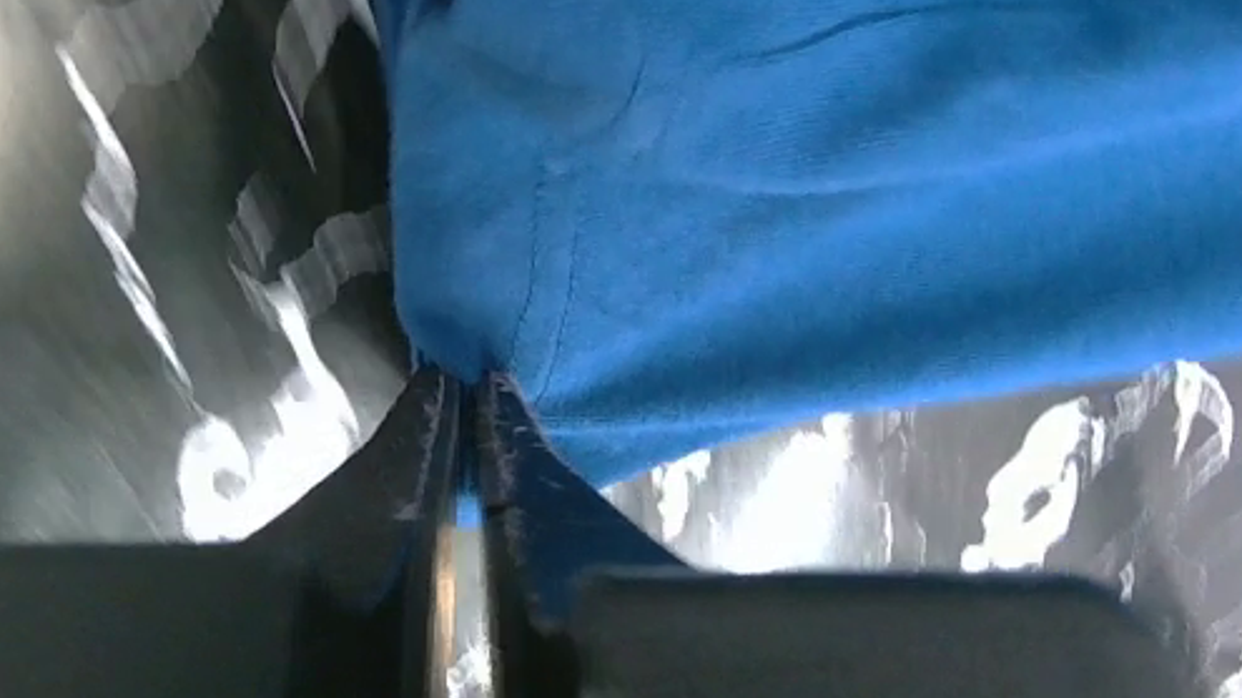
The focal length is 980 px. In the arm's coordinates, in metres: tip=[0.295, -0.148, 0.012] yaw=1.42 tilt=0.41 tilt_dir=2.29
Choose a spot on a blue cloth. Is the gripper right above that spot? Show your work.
Blue cloth: pixel (831, 3)
Spot straight below the gripper: (461, 380)
Gap right in the image ≈ 0.050 m
Gap up in the image ≈ 0.057 m
Image right, in the arm's axes = (cos(yaw), sin(yaw)) = (cos(1.42), sin(1.42)) = (0.150, 0.989)
Image up, in the arm's axes = (-sin(yaw), cos(yaw)) = (-0.989, 0.150)
Move = gap right × image right + gap up × image up = 0.050 × (0.150, 0.989) + 0.057 × (-0.989, 0.150) = (-0.049, 0.058) m
Goal = tip + move = (0.295, -0.148) + (-0.049, 0.058) = (0.246, -0.090) m
Length of the move = √((-0.049)² + 0.058²) = 0.076 m
Lined up (within 0.02 m)? 0.076 ≥ 0.02, so no
